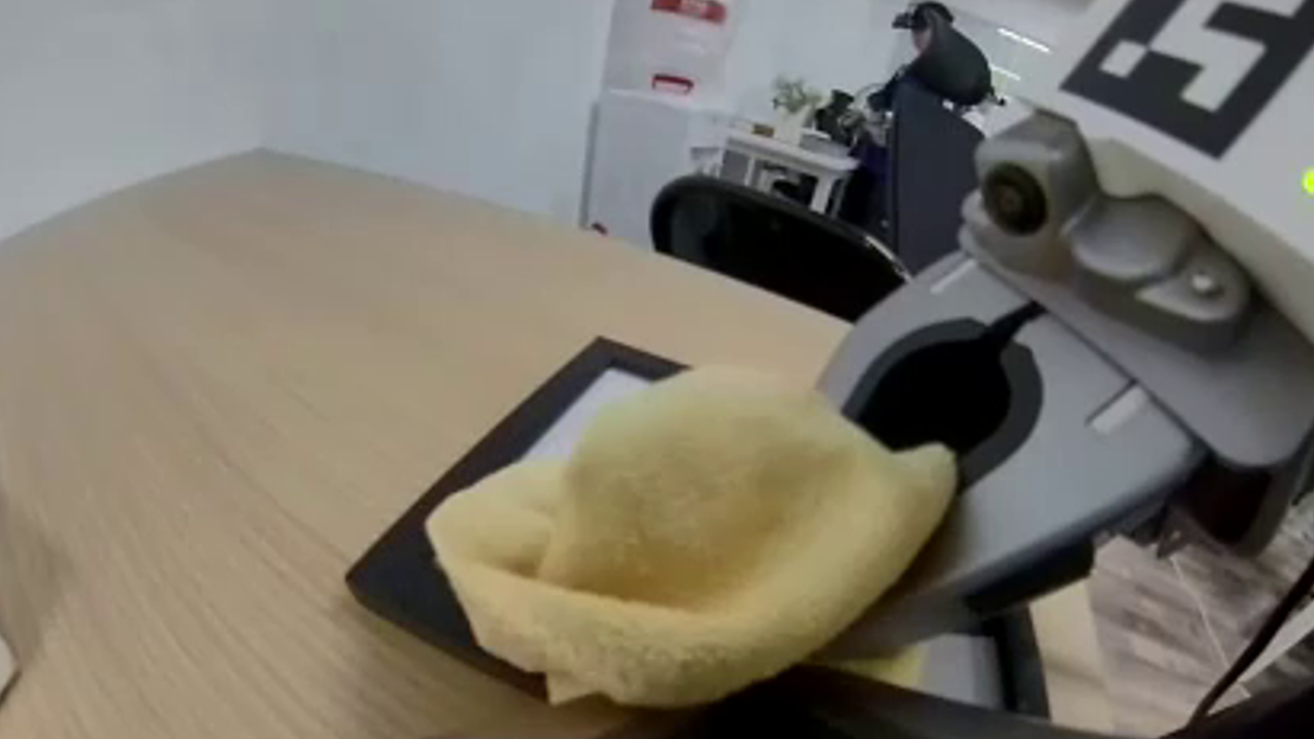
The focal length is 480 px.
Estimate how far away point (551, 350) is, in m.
0.232
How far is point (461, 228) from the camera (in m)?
0.335
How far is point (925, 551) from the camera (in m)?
0.094
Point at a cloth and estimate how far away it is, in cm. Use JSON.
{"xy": [679, 532], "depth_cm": 8.2}
